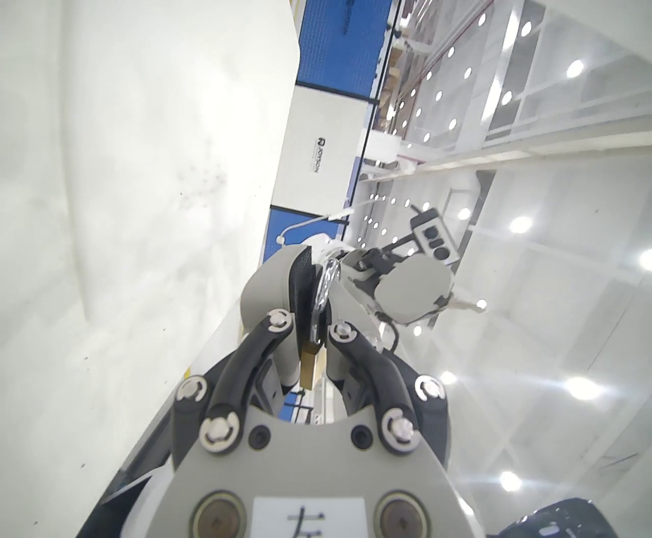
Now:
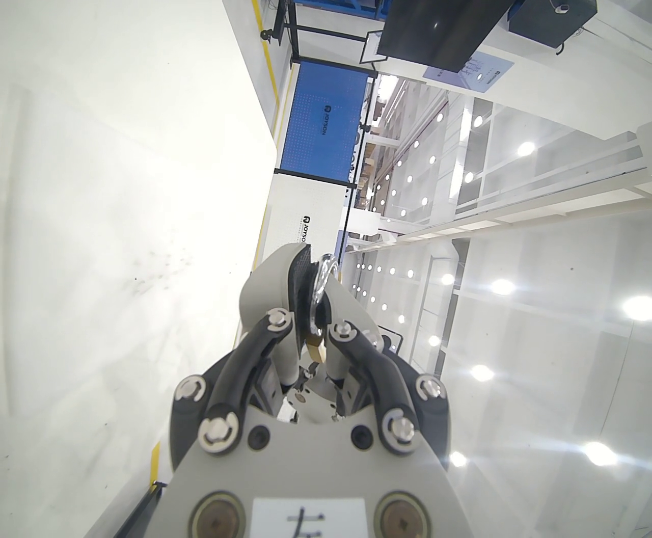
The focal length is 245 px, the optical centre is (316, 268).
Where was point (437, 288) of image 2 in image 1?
[452, 222]
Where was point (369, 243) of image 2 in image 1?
[385, 172]
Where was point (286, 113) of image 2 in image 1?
[300, 2]
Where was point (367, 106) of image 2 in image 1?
[397, 2]
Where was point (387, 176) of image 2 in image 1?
[413, 91]
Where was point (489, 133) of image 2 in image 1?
[537, 45]
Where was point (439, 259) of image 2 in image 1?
[459, 191]
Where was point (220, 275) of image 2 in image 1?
[248, 197]
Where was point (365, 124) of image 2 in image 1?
[395, 25]
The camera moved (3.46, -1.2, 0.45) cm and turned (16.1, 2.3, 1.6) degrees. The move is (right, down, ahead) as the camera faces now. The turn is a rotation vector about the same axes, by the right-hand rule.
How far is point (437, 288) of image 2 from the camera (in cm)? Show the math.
In image 1: (452, 222)
Lens distortion: small
Without the rotation = (452, 222) rotated by (-16.1, -2.3, -1.6) degrees = (437, 288)
Disparity in x = 437 - 437 = 0 px, too small to triangulate
Depth ≈ 851.8 cm
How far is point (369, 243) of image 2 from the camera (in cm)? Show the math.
In image 1: (385, 172)
Lens distortion: small
Without the rotation = (385, 172) rotated by (-16.1, -2.3, -1.6) degrees = (369, 244)
Disparity in y = 244 - 243 = 1 px, too small to triangulate
Depth ≈ 1016.7 cm
